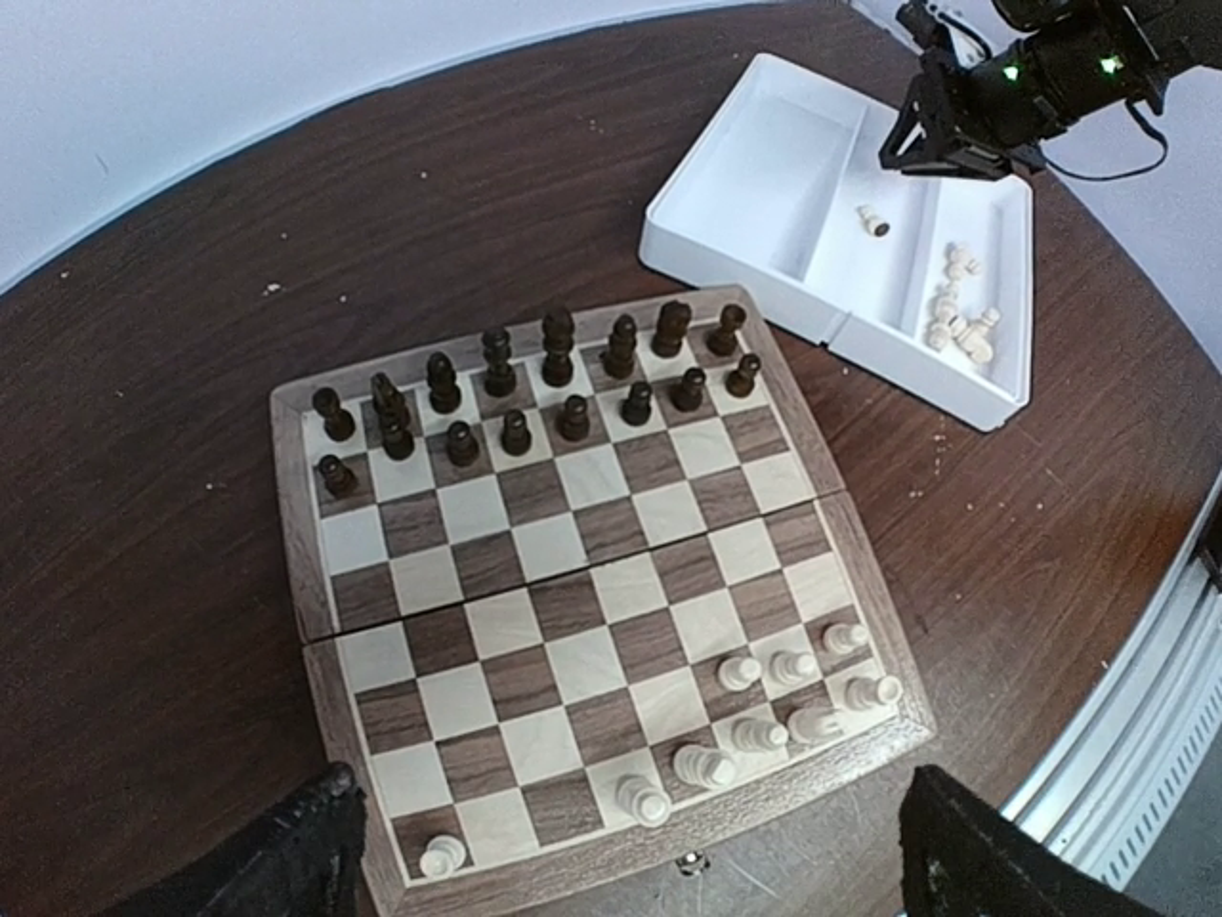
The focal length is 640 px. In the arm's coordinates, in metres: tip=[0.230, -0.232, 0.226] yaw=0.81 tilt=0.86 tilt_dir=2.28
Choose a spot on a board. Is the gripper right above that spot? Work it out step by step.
Board: at (520, 621)
Where the gripper would land: (584, 773)
Gap right in the picture ≈ -0.031 m
Gap up in the picture ≈ 0.069 m
Picture right, in the arm's axes = (cos(yaw), sin(yaw)) = (cos(0.81), sin(0.81)) = (0.689, 0.724)
Picture up, in the arm's axes = (-sin(yaw), cos(yaw)) = (-0.724, 0.689)
Move = gap right × picture right + gap up × picture up = -0.031 × (0.689, 0.724) + 0.069 × (-0.724, 0.689) = (-0.071, 0.025) m
Goal = tip + move = (0.230, -0.232) + (-0.071, 0.025) = (0.159, -0.207) m
Length of the move = √((-0.071)² + 0.025²) = 0.075 m
Lined up (within 0.02 m)? 0.075 ≥ 0.02, so no
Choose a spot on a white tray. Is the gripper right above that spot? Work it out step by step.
White tray: at (757, 209)
Where the gripper would land: (584, 773)
Gap right in the picture ≈ 0.112 m
Gap up in the picture ≈ 0.375 m
Picture right, in the arm's axes = (cos(yaw), sin(yaw)) = (cos(0.81), sin(0.81)) = (0.689, 0.724)
Picture up, in the arm's axes = (-sin(yaw), cos(yaw)) = (-0.724, 0.689)
Move = gap right × picture right + gap up × picture up = 0.112 × (0.689, 0.724) + 0.375 × (-0.724, 0.689) = (-0.194, 0.339) m
Goal = tip + move = (0.230, -0.232) + (-0.194, 0.339) = (0.036, 0.107) m
Length of the move = √((-0.194)² + 0.339²) = 0.391 m
Lined up (within 0.02 m)? 0.391 ≥ 0.02, so no
